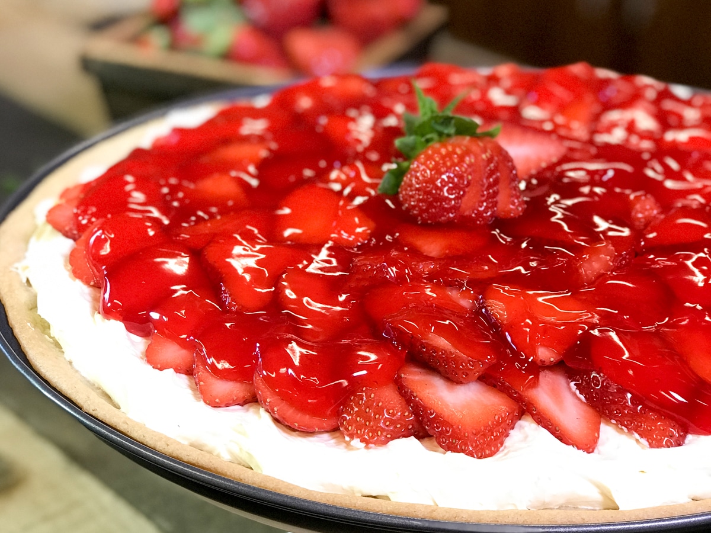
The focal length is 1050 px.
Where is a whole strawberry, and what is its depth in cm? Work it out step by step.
Position in the image: (451, 170)
Edge pixels: (402, 137), (519, 214)
Size in the image = √((519 - 402)² + (214 - 137)²) = 140 px
Physical size ≈ 3.7 cm
Distance = focal length · physical size / size in the image = 1050 · 3.7 / 140 = 27.8 cm
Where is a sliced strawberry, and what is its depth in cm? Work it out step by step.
Position in the image: (459, 411)
Edge pixels: (397, 379), (508, 434)
Size in the image = √((508 - 397)² + (434 - 379)²) = 124 px
Physical size ≈ 2.9 cm
Distance = focal length · physical size / size in the image = 1050 · 2.9 / 124 = 24.6 cm
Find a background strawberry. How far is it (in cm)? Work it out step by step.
Position in the image: (322, 50)
Edge pixels: (284, 45), (359, 54)
Size in the image = √((359 - 284)² + (54 - 45)²) = 76 px
Physical size ≈ 4.1 cm
Distance = focal length · physical size / size in the image = 1050 · 4.1 / 76 = 56.6 cm
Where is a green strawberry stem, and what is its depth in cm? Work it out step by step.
Position in the image: (427, 135)
Edge pixels: (377, 188), (463, 96)
Size in the image = √((463 - 377)² + (188 - 96)²) = 126 px
Physical size ≈ 3.5 cm
Distance = focal length · physical size / size in the image = 1050 · 3.5 / 126 = 29.2 cm
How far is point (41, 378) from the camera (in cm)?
25.4
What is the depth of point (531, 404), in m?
0.245
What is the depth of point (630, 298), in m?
0.257
